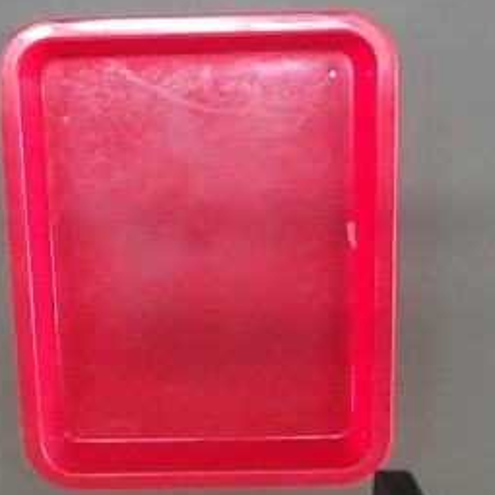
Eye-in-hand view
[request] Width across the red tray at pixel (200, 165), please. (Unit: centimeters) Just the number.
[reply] 26.7
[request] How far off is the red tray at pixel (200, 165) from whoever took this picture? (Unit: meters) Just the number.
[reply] 0.539
